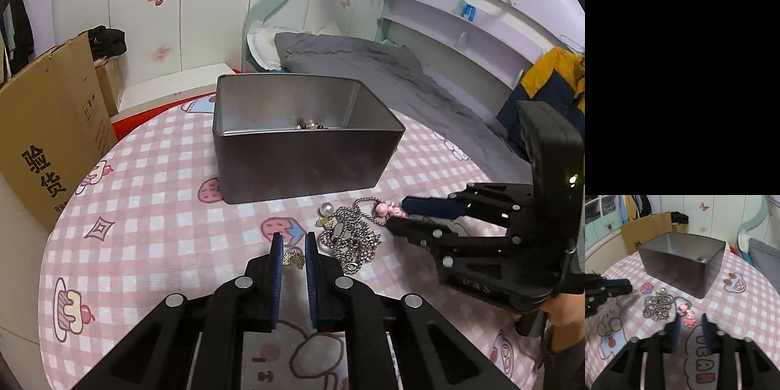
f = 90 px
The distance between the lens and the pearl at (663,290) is 0.156 m.
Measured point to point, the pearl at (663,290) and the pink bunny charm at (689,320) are 0.068 m apart.
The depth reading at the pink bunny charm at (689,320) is 0.121 m.
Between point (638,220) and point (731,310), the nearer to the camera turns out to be point (731,310).
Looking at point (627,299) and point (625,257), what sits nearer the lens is point (627,299).
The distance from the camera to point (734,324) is 0.111 m.
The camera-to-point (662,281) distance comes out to 0.174 m.
